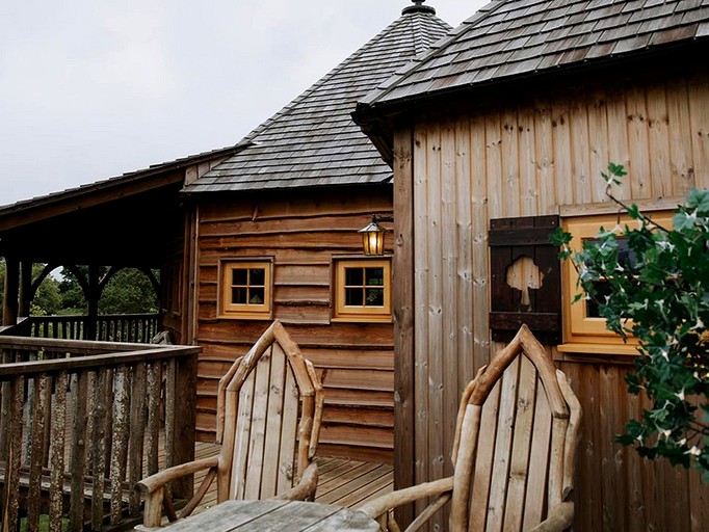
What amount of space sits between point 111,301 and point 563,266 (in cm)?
1639

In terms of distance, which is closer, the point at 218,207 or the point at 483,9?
the point at 483,9

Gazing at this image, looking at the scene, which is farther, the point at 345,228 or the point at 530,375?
the point at 345,228

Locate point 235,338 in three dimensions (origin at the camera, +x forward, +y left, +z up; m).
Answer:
(6.04, 1.34, -0.81)

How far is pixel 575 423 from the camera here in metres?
2.17

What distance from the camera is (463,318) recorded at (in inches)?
131

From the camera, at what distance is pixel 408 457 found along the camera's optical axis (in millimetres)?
3412

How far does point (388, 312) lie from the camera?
552cm

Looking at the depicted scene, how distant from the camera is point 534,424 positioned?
7.71 feet

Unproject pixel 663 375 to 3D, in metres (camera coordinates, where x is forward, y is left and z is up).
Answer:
(1.42, -0.82, -0.29)

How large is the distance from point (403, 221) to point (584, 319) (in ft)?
4.14

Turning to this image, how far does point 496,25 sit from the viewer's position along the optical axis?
3.81m

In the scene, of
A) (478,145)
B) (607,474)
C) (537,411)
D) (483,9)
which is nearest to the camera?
(537,411)

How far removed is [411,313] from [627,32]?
2.02 m

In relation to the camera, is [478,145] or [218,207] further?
[218,207]

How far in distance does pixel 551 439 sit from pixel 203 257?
487 centimetres

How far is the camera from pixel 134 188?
576cm

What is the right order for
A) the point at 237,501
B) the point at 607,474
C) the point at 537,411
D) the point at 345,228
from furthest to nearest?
the point at 345,228 > the point at 607,474 > the point at 537,411 > the point at 237,501

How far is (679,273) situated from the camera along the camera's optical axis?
1.44 m

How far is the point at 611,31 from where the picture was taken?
9.96ft

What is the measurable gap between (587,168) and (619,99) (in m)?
0.41

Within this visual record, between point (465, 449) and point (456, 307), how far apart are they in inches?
42.8

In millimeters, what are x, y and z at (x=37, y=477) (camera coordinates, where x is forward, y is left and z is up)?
(2949, 1734, -1159)
